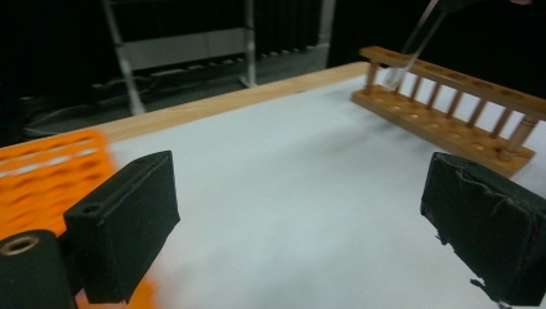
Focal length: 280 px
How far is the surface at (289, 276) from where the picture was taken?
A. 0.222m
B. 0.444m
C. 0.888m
A. 0.222m
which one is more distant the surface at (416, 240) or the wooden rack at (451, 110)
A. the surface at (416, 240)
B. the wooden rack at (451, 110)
B. the wooden rack at (451, 110)
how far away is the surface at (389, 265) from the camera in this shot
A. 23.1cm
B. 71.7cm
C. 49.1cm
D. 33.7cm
A. 23.1cm
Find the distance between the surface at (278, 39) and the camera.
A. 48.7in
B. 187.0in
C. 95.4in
C. 95.4in
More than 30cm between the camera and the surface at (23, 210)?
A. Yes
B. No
B. No
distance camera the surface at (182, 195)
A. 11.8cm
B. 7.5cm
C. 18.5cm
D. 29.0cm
D. 29.0cm
